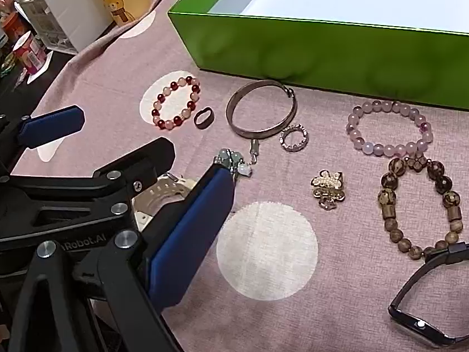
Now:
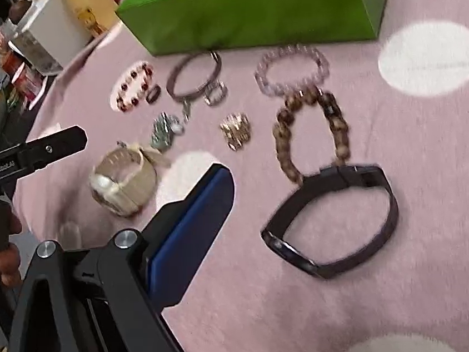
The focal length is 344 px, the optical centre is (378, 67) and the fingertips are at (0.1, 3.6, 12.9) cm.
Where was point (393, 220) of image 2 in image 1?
out of view
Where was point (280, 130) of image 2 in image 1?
[388, 197]
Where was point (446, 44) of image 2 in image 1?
out of view
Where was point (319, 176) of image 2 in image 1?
[446, 253]
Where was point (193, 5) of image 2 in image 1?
[266, 31]
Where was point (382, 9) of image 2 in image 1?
out of view
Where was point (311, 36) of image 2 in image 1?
[407, 95]
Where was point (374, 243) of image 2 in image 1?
out of view
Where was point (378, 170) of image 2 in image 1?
out of view
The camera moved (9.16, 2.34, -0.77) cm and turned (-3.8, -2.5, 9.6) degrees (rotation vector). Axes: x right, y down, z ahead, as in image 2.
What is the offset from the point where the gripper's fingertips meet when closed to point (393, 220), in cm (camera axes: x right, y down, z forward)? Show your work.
Same point in image 1: out of view, so can't triangulate
Depth ≈ 16.0 cm
Right of the camera ≈ 0.8 cm
Down from the camera ≈ 7.7 cm
Offset = (right, down, depth) − fingertips = (0.8, 7.7, 16.0) − (0.1, 3.6, 12.9) = (0.7, 4.1, 3.1) cm
Between the fingers? no
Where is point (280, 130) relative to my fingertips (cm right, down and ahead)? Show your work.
Same point in image 1: (388, 197)
Lens distortion: small
With the camera's turn undone = (388, 197) rotated by (3.8, 2.5, -9.6) degrees = (422, 167)
Disparity in x = 422 − 280 = 142 px
Pixels from centre = 422 − 378 = 44 px
Depth = (focal length × move right − pixels from centre × move ahead) ÷ disparity = (344 × 9.16 − 44 × (-0.77)) ÷ 142 = (3151.04 − (-33.88)) ÷ 142 = 3184.92 ÷ 142 = 22.4 cm
Right of the camera ≈ -6.7 cm
Down from the camera ≈ 4.3 cm
Offset = (right, down, depth) − fingertips = (-6.7, 4.3, 22.4) − (0.1, 3.6, 12.9) = (-6.8, 0.7, 9.5) cm
Between the fingers? no
